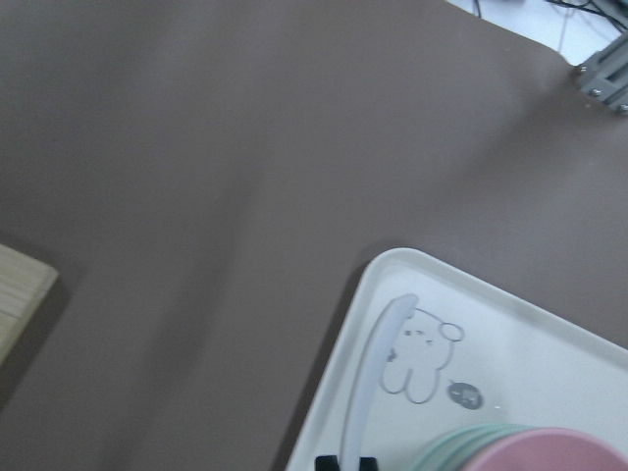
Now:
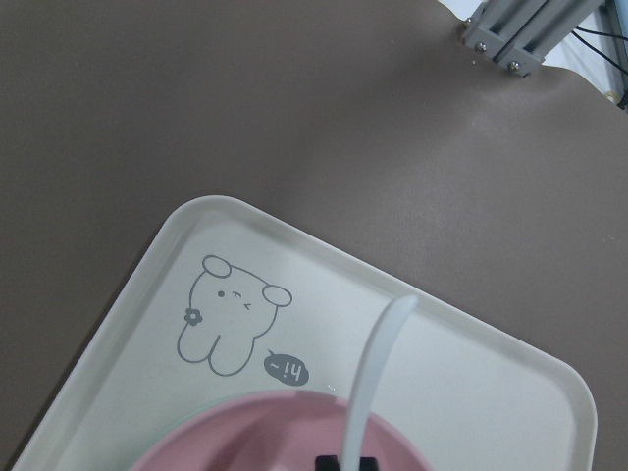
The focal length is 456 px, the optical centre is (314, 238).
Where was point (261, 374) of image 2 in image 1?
[446, 401]
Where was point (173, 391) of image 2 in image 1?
[382, 417]
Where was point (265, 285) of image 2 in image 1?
[441, 323]
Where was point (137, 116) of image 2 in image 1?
[321, 177]
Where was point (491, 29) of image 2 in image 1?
[607, 78]
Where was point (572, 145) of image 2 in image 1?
out of view
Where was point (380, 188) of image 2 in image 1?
[521, 230]
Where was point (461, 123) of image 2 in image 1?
[581, 164]
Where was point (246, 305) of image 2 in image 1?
[428, 342]
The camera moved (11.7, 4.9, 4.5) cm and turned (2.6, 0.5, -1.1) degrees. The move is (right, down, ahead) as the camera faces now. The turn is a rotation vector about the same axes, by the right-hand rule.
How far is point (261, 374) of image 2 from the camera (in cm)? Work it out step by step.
Same point in image 1: (446, 401)
Lens distortion: small
Corrected for the turn = (446, 401) rotated by (-2.6, -0.5, 1.1) degrees = (441, 427)
Shift in x = 441 - 261 = 180 px
Pixels from centre = 441 - 314 = 127 px
Depth = (focal length * move right - pixels from centre * move ahead) / shift = (456 * 11.7 - 127 * 4.5) / 180 = (5335.2 - 571.5) / 180 = 4763.7 / 180 = 26.5 cm
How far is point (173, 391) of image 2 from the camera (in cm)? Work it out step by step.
Same point in image 1: (382, 417)
Lens distortion: small
Corrected for the turn = (382, 417) rotated by (-2.6, -0.5, 1.1) degrees = (375, 442)
Shift in x = 375 - 173 = 202 px
Pixels from centre = 375 - 314 = 61 px
Depth = (focal length * move right - pixels from centre * move ahead) / shift = (456 * 11.7 - 61 * 4.5) / 202 = (5335.2 - 274.5) / 202 = 5060.7 / 202 = 25.1 cm
